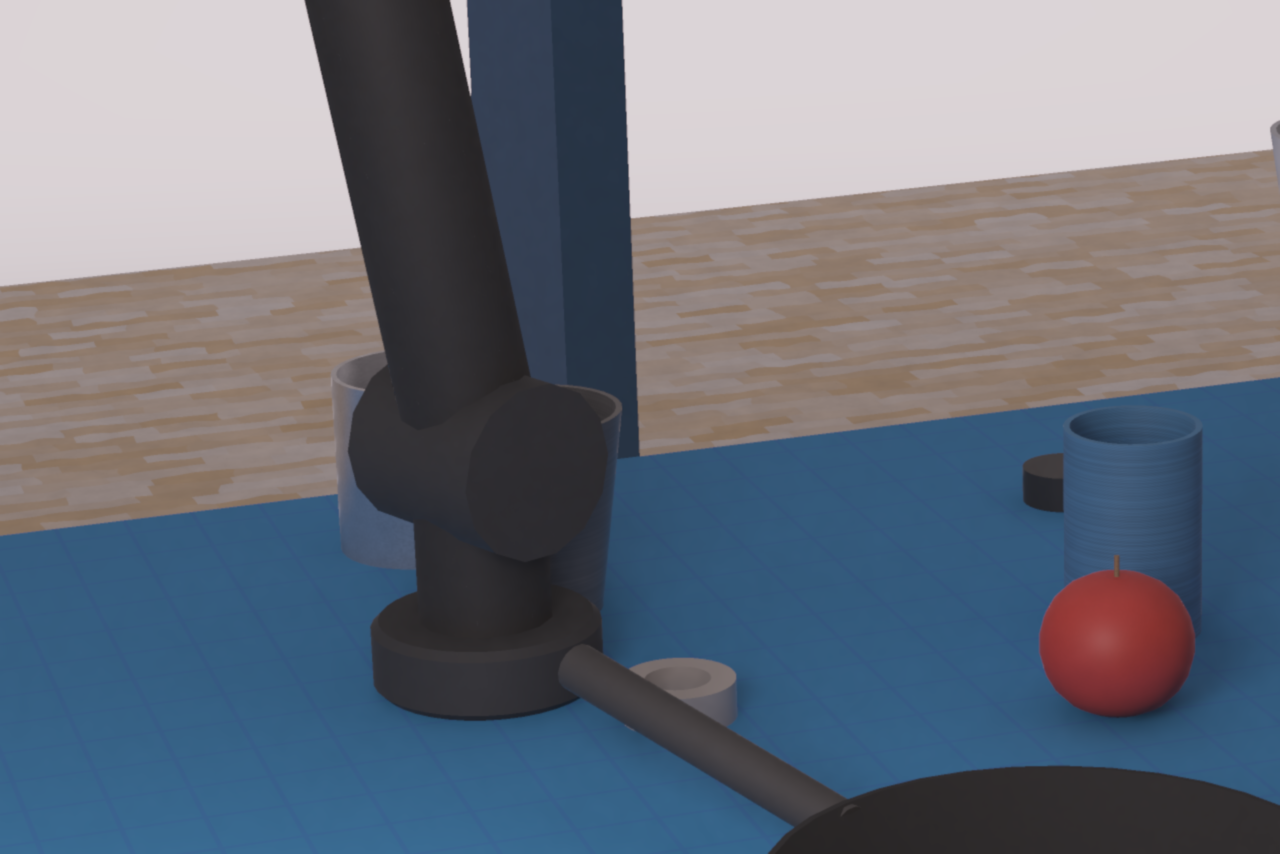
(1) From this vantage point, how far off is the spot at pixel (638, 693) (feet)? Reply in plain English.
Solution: Approximately 5.8 ft.
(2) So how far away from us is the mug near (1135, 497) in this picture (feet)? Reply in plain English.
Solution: Approximately 6.5 ft.
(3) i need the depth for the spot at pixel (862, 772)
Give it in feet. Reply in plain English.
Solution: I'd estimate 6.1 ft.
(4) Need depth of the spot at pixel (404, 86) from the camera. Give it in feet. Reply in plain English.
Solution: Looks like 6.1 ft.
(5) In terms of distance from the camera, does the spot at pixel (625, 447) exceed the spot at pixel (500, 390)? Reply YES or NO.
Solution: YES
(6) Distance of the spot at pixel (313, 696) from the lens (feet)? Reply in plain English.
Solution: Looks like 6.5 ft.
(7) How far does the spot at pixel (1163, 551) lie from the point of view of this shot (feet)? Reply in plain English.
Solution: 6.5 ft.
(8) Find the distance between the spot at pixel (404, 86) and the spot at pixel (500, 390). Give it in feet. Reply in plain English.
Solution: Around 0.5 ft.
